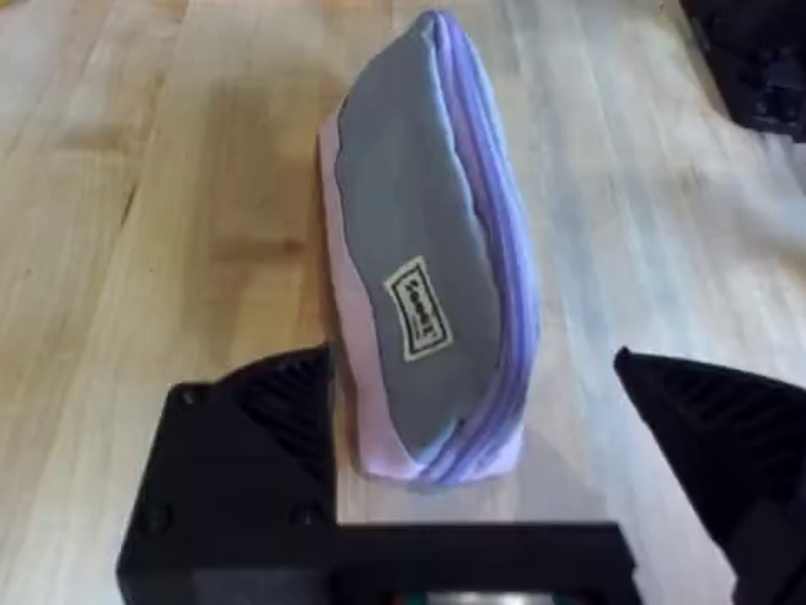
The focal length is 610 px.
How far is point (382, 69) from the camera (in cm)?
27.1
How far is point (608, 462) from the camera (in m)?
0.275
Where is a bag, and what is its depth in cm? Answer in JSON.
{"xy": [434, 276], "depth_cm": 22.0}
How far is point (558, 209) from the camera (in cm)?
34.3
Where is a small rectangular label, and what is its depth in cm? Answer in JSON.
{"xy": [425, 326], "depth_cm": 22.1}
